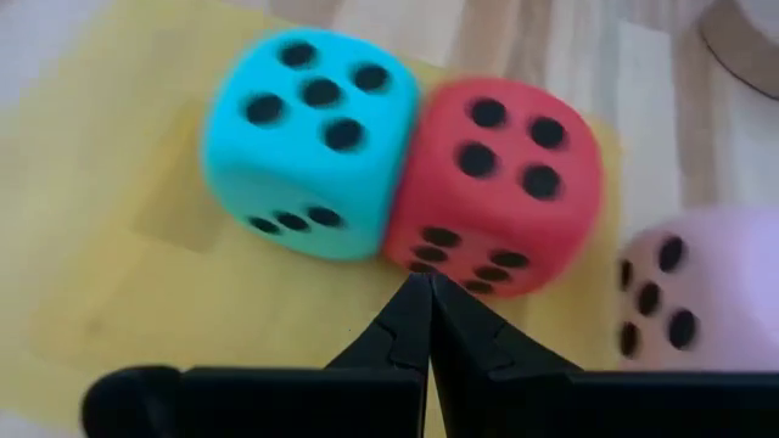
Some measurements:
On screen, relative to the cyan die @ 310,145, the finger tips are lower.
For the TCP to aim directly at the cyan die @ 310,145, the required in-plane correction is 4 centimetres left and 3 centimetres up.
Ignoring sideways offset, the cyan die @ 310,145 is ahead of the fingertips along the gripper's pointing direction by 5 centimetres.
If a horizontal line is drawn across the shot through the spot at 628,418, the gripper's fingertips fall above it.
